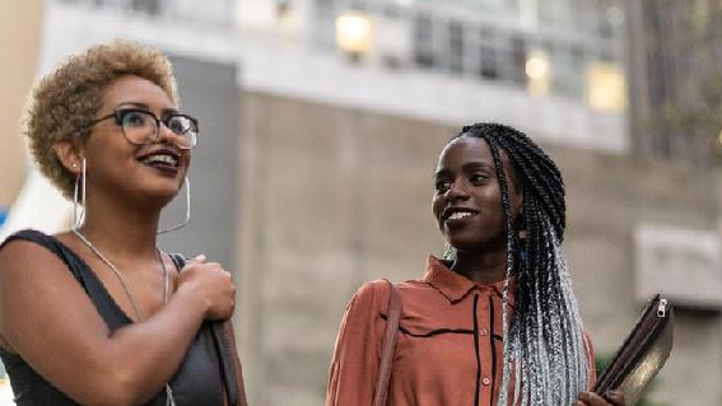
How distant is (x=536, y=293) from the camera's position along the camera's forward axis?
13.5ft

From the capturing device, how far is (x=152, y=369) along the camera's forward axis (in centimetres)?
303

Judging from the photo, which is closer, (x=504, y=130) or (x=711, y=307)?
(x=504, y=130)

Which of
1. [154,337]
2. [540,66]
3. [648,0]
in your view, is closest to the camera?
[154,337]

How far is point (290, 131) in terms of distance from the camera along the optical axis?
2261cm

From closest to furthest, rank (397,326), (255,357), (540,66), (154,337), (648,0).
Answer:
(154,337) → (397,326) → (255,357) → (648,0) → (540,66)

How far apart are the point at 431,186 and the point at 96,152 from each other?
2015 centimetres

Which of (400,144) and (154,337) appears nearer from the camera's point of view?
(154,337)

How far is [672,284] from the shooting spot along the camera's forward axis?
2438 centimetres

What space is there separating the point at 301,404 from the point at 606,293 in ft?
19.6

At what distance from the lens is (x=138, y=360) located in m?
3.01

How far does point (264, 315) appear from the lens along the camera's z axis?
21.5 meters

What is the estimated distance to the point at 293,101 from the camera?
2274cm

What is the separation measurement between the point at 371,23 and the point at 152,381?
1685 inches

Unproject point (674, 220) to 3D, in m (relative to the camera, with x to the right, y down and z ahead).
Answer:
(5.46, 0.31, 25.08)

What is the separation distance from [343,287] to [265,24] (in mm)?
23161

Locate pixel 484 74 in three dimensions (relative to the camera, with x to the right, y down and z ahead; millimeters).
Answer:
(3968, -4132, 46309)

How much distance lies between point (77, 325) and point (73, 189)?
1.93 feet

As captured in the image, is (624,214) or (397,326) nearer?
(397,326)

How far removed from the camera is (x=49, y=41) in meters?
38.7

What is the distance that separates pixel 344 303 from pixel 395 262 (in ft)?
3.66

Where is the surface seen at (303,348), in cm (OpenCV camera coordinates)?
(-86, 218, 2171)

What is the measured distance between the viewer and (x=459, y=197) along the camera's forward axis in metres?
4.20
